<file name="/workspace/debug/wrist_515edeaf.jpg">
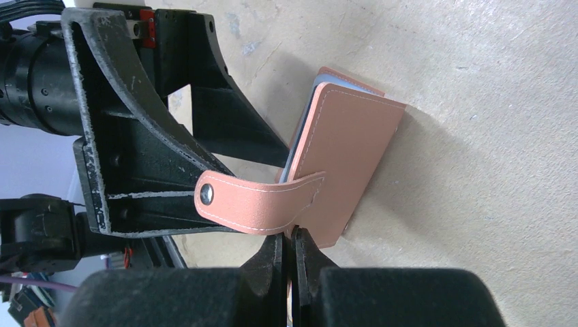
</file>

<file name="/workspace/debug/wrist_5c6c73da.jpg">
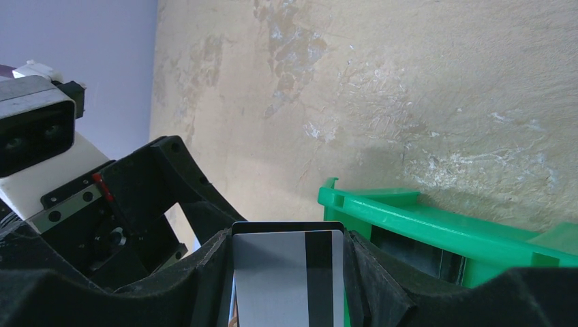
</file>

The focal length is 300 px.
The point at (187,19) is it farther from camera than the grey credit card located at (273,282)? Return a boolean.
true

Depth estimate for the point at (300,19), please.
about 30.9 cm

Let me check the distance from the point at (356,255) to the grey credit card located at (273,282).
about 4.9 cm

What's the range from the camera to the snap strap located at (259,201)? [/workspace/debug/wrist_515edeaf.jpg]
about 11.7 cm

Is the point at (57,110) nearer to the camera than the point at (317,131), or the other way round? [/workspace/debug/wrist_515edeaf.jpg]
the point at (317,131)

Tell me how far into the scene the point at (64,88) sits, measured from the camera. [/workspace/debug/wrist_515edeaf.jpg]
about 15.0 cm

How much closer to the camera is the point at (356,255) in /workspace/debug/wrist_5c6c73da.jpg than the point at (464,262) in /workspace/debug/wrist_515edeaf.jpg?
5.0 cm

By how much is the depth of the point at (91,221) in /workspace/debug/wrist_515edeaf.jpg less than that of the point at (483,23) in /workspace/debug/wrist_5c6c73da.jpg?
3.5 cm

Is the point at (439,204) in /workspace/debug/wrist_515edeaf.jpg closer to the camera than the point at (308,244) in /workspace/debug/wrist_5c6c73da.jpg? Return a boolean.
false

